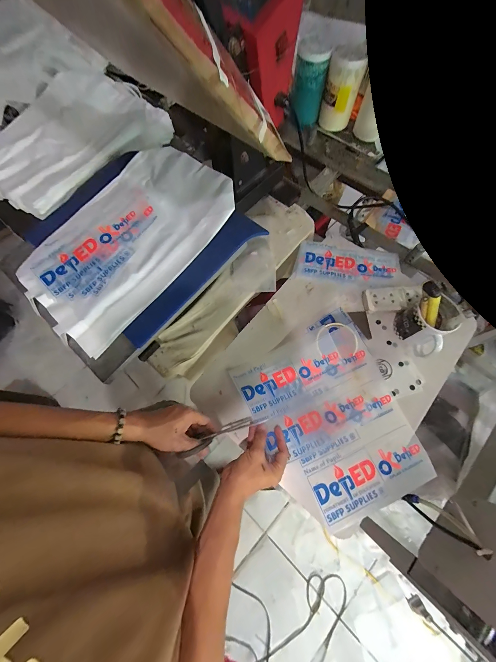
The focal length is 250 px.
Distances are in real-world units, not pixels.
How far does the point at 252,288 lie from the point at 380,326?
0.307 m

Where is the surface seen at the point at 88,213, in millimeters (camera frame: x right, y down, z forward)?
(-338, -249, 533)

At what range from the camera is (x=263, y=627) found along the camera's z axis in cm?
96.1

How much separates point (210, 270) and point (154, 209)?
18.9 centimetres

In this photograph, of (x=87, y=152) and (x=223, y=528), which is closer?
(x=223, y=528)

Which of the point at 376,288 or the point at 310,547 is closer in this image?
the point at 376,288

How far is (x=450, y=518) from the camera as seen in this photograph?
0.458 metres

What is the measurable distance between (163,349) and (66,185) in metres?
0.445

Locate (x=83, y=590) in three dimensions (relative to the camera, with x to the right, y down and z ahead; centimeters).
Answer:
(-13.5, 21.2, 20.5)

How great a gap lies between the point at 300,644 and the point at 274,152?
1553 mm

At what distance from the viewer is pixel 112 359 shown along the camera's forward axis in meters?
0.451

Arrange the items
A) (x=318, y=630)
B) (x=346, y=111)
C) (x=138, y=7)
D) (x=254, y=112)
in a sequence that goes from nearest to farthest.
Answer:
(x=138, y=7) < (x=254, y=112) < (x=346, y=111) < (x=318, y=630)

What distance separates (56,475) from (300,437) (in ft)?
1.228

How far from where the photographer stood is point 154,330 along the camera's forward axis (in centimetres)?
46.0

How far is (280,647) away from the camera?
3.079 feet

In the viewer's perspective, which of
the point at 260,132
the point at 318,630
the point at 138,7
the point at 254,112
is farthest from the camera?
the point at 318,630

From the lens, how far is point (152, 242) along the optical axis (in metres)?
0.506

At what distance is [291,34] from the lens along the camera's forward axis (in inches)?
16.61

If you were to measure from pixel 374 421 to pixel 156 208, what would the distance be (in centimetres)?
62.7

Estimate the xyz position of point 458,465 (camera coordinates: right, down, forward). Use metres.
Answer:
(0.669, 0.428, 0.799)

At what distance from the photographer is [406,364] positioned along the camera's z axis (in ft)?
1.764

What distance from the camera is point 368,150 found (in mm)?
742

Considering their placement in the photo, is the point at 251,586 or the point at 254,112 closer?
the point at 254,112
